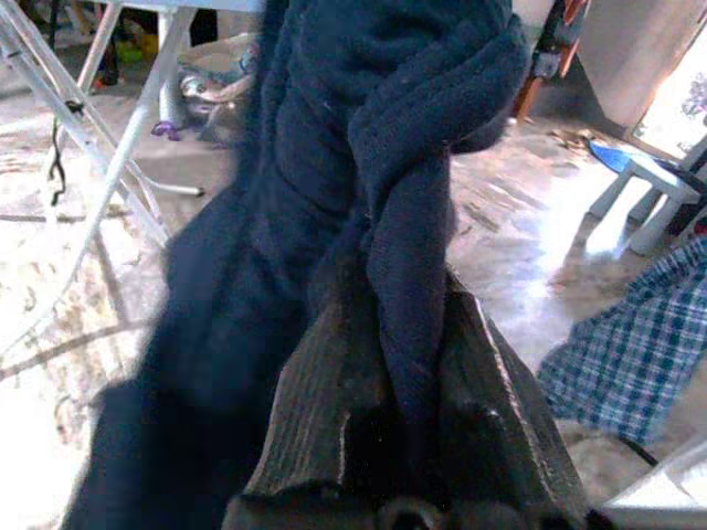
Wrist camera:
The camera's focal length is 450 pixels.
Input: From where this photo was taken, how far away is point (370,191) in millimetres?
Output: Estimated at 68 millimeters.
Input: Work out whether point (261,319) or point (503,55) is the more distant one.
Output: Point (261,319) is further.
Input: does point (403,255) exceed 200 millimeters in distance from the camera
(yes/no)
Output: No
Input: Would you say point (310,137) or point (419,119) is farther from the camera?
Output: Point (310,137) lies farther out.
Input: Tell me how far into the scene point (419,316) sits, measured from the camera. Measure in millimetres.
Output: Point (419,316) sits about 63 millimeters away.
